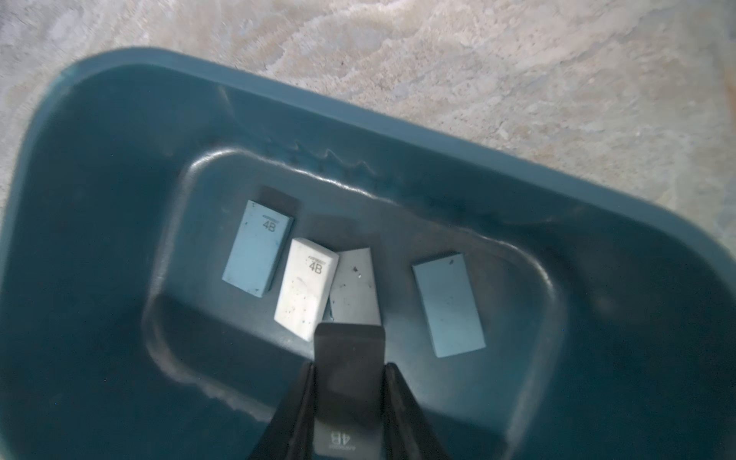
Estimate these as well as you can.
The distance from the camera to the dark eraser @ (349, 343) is 8.8 centimeters.
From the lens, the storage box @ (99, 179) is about 11.4 centimeters away.
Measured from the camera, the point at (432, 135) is 7.4 centimeters away.
